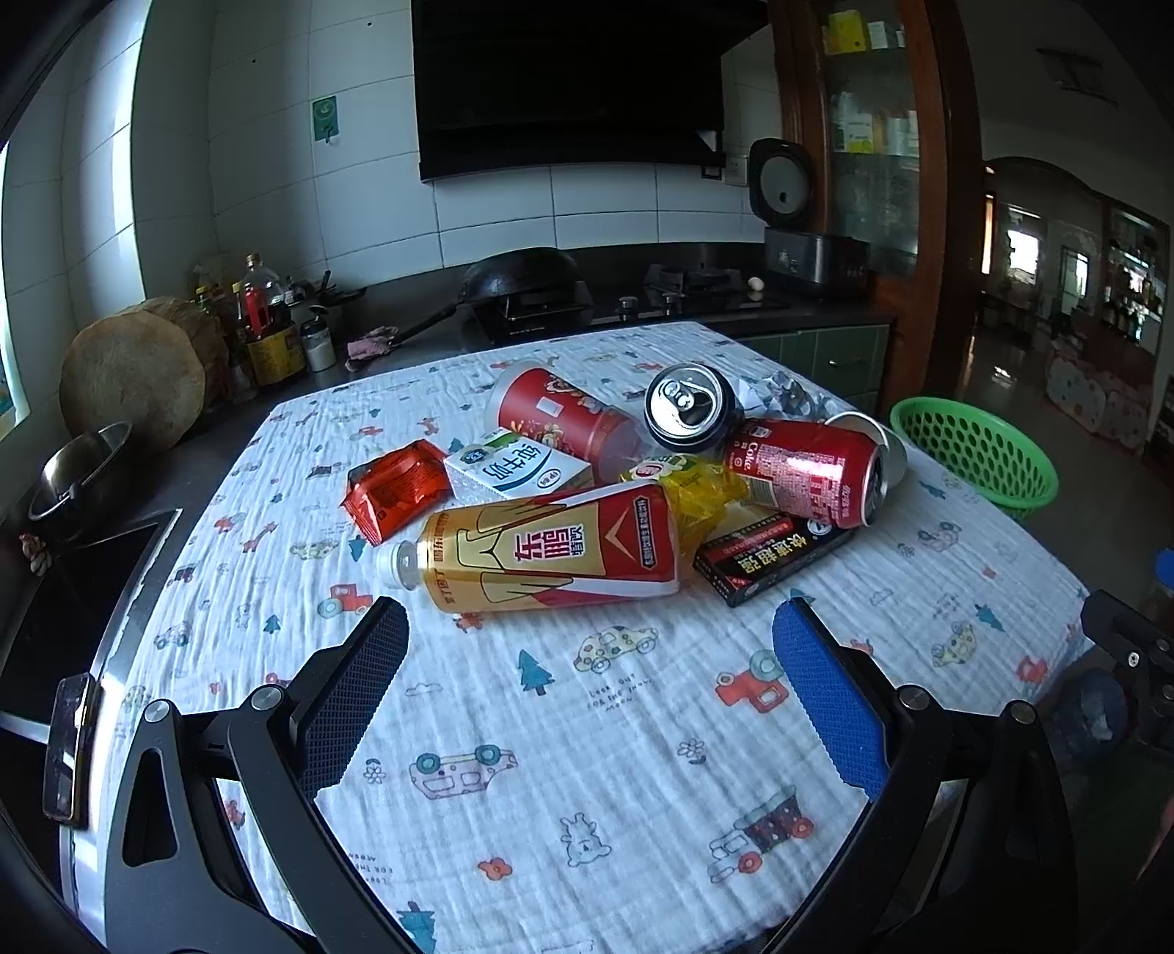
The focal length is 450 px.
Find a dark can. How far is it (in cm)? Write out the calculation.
Pixel: (690, 405)
Edges: (647, 428), (732, 389)
Span in pixels = sqrt((732 - 647)**2 + (428 - 389)**2) = 94 px
Actual span ~ 6.3 cm
Depth = focal length * actual span / span in pixels = 450 * 6.3 / 94 = 30.2 cm
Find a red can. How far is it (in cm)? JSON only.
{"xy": [817, 472], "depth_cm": 26.1}
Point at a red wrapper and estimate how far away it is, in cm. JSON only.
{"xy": [401, 485], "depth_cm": 37.6}
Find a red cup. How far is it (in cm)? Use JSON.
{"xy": [532, 402], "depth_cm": 37.8}
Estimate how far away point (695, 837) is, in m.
0.149
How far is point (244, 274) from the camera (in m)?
0.668
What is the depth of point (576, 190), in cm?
112.6
